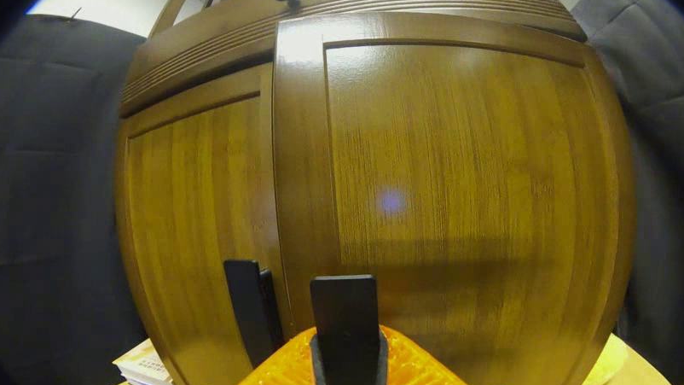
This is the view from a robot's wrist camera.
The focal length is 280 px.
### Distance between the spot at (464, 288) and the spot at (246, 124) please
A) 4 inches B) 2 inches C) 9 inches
C)

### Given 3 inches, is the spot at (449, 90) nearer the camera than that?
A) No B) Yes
A)

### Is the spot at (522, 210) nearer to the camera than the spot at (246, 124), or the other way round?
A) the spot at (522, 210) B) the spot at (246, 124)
A)

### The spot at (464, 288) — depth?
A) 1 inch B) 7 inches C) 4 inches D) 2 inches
B)

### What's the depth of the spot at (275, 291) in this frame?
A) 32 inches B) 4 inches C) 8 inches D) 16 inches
C)

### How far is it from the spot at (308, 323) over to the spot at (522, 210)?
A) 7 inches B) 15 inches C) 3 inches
A)

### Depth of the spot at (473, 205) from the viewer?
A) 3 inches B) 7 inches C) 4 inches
B)

